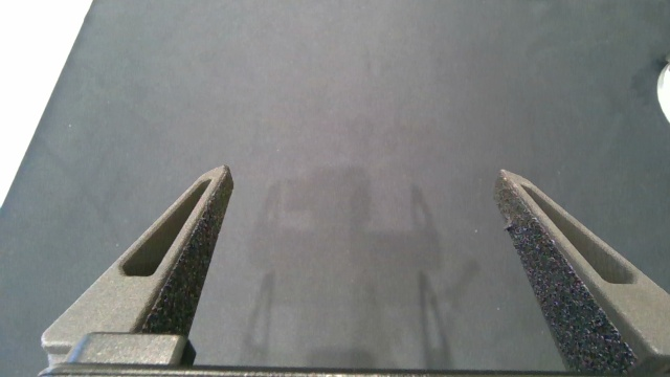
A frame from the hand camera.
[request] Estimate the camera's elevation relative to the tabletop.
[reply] Approx. 234 millimeters.
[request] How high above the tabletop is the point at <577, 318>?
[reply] Approx. 148 millimeters.
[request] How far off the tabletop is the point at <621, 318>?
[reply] Approx. 160 millimeters.
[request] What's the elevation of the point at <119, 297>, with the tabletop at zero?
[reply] Approx. 160 millimeters.
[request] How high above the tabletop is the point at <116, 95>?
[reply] Approx. 0 millimeters.
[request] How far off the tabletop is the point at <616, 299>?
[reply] Approx. 158 millimeters.
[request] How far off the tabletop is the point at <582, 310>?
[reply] Approx. 151 millimeters.
